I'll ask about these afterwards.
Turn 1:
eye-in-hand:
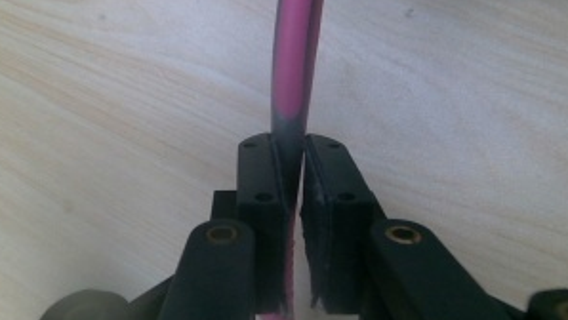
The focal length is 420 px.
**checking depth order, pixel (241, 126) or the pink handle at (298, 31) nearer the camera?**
The pink handle at (298, 31)

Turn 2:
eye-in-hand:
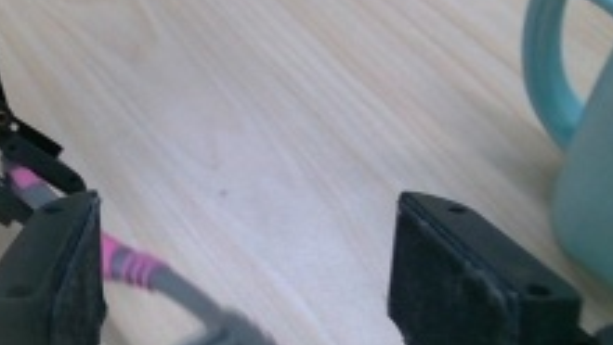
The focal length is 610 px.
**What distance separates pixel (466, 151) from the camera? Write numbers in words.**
Two hundred seventy-seven millimetres

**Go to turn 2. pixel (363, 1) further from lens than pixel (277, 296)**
Yes

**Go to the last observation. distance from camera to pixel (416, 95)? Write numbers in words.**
Two hundred ninety-three millimetres

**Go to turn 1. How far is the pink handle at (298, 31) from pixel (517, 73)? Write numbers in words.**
One hundred three millimetres

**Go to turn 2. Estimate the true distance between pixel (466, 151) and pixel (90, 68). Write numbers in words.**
One hundred ninety-three millimetres

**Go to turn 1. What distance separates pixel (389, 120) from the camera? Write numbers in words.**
One hundred fifty-six millimetres

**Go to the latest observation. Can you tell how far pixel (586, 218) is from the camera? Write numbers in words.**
Two hundred thirty millimetres

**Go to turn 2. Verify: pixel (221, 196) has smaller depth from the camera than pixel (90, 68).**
Yes

